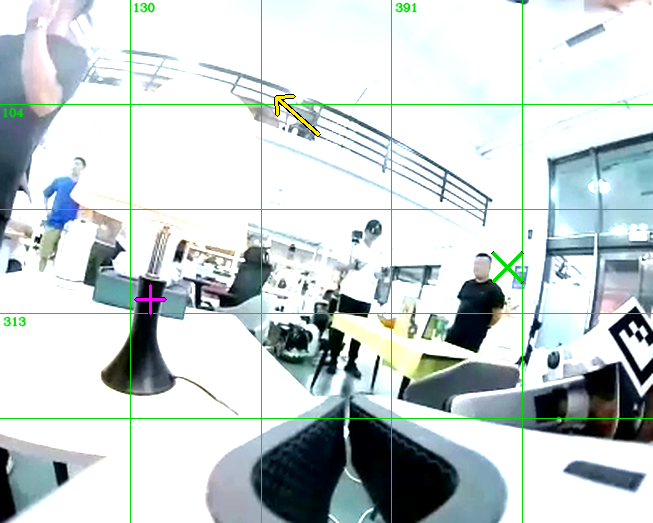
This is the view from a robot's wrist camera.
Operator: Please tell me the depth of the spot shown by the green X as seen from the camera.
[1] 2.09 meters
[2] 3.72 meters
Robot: [2]
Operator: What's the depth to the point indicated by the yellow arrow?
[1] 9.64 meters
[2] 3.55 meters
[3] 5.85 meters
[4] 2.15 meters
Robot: [2]
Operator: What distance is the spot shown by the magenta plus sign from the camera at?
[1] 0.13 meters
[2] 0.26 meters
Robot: [2]
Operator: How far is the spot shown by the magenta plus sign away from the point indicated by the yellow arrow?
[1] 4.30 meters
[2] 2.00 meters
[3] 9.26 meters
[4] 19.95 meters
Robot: [1]
